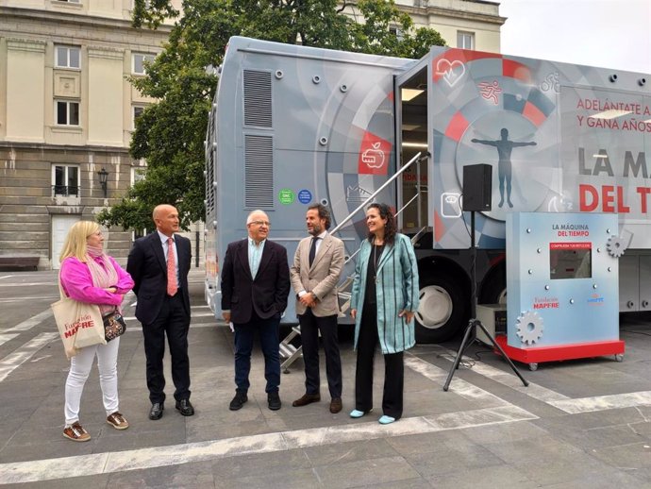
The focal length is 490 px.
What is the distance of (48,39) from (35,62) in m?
1.49

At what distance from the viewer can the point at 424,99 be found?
7.55m

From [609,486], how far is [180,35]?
48.7 ft

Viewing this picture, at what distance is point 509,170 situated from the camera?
20.9ft

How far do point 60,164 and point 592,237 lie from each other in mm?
27686

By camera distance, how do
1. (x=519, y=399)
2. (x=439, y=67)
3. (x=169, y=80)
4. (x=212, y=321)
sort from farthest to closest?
(x=169, y=80)
(x=212, y=321)
(x=439, y=67)
(x=519, y=399)

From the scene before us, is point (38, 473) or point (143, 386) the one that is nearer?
point (38, 473)

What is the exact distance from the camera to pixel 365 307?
4148 mm

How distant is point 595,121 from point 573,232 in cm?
186

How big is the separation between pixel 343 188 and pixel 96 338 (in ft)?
12.0

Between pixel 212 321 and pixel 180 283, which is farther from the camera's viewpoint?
pixel 212 321

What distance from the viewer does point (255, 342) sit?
7156 mm

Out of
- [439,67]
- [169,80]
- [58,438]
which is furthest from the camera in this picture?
[169,80]

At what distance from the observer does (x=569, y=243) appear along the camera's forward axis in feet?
19.5

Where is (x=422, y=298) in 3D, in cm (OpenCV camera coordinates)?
(133, 74, 673)

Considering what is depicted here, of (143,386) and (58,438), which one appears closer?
(58,438)

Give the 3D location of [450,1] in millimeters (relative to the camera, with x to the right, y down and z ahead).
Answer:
(7658, -14882, 30078)

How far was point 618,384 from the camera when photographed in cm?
509

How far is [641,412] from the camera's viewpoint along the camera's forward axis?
14.0ft

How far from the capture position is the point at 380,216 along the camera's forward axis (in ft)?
13.4

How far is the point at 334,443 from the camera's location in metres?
3.66

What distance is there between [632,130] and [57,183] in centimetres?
2749

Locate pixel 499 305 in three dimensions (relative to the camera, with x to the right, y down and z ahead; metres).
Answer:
(2.38, 0.83, 6.71)
